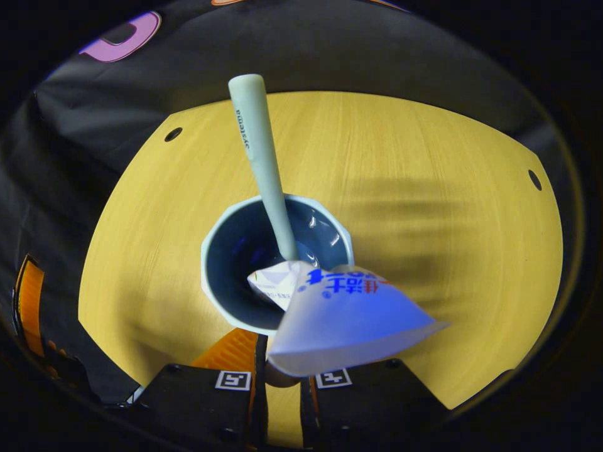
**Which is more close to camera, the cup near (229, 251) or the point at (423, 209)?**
cup near (229, 251)

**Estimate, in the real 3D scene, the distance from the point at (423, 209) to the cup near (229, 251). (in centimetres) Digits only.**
20.3

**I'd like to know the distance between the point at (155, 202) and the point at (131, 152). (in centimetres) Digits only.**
40.9

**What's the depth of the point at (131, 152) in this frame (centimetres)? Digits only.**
43.4

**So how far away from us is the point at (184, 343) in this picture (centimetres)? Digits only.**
17.4

